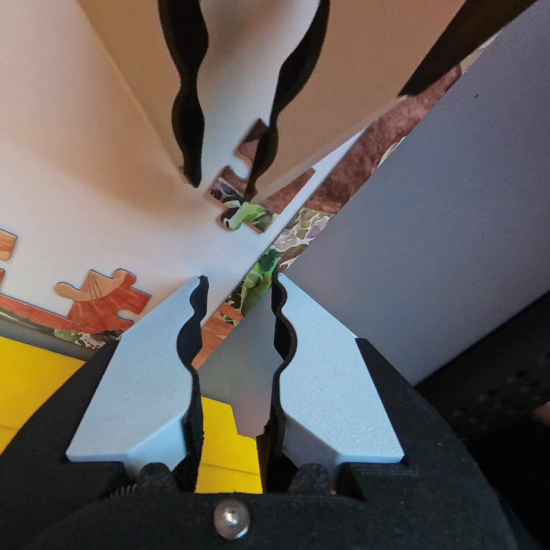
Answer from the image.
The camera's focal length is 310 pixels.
<question>camera to the grey table at (449, 216) longer than camera to pixel (248, 31)? Write 1 for yes and 0 for no.</question>
<answer>1</answer>
<question>Is the distance from the camera to the board at (34, 118) smaller than the distance from the camera to pixel (431, 46)? Write 1 for yes and 0 for no.</question>
<answer>0</answer>
<question>what depth is pixel (48, 123) at
Use a full sentence.</question>
<answer>The depth of pixel (48, 123) is 10.6 cm.</answer>
